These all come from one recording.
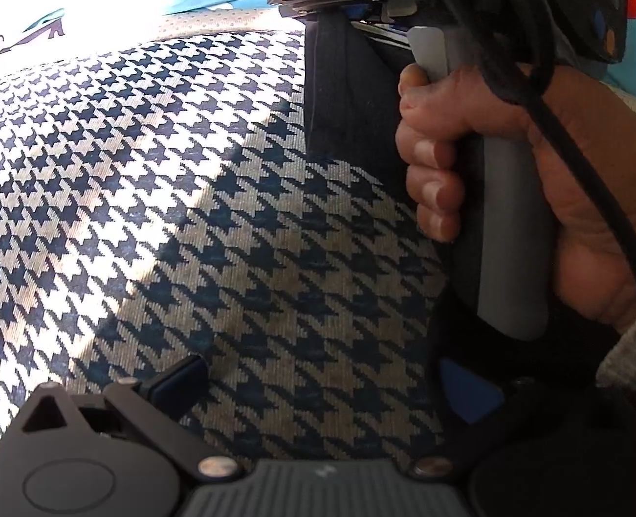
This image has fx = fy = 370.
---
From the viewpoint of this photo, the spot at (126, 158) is 19.9cm away.
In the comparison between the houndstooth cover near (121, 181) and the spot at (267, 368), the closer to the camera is the spot at (267, 368).
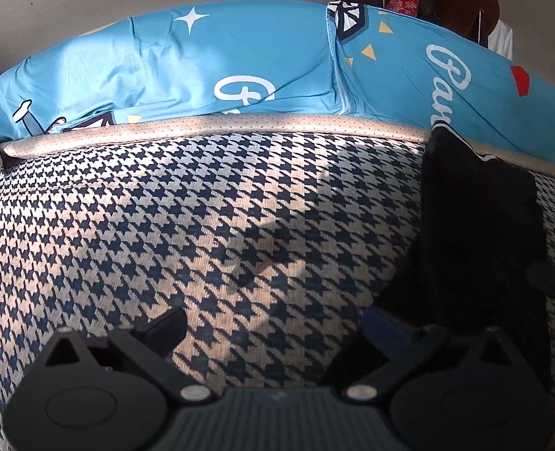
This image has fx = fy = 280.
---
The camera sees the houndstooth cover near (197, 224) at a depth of 23.4cm.
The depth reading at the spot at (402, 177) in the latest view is 28.0cm.
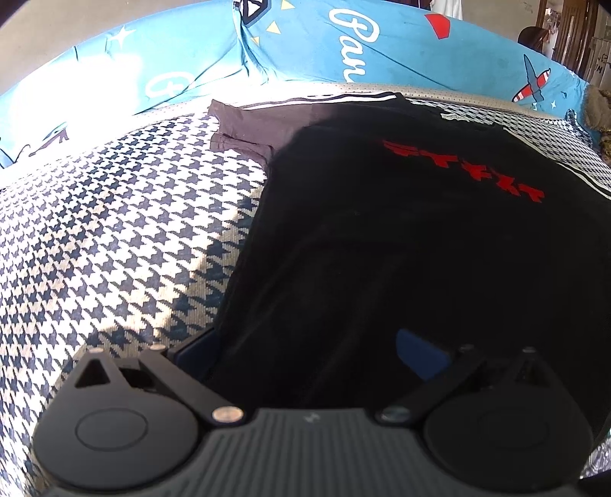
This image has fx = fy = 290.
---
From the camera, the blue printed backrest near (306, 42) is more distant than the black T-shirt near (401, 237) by 12.4cm.
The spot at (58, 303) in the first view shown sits 15.4cm from the camera.
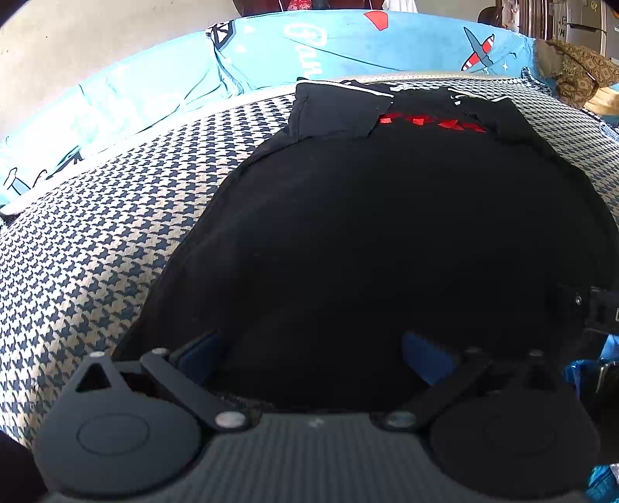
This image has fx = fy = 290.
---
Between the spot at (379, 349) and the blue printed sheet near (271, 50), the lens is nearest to the spot at (379, 349).
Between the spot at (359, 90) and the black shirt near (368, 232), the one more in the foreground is the black shirt near (368, 232).
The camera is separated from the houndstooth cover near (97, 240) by 24.4cm.
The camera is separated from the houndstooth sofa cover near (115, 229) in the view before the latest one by 21.4cm.
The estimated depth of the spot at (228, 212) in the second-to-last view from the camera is 22.6cm.
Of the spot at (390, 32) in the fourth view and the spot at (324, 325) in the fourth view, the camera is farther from the spot at (390, 32) in the fourth view.
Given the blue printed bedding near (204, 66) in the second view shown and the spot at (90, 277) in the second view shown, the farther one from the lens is the blue printed bedding near (204, 66) in the second view shown.
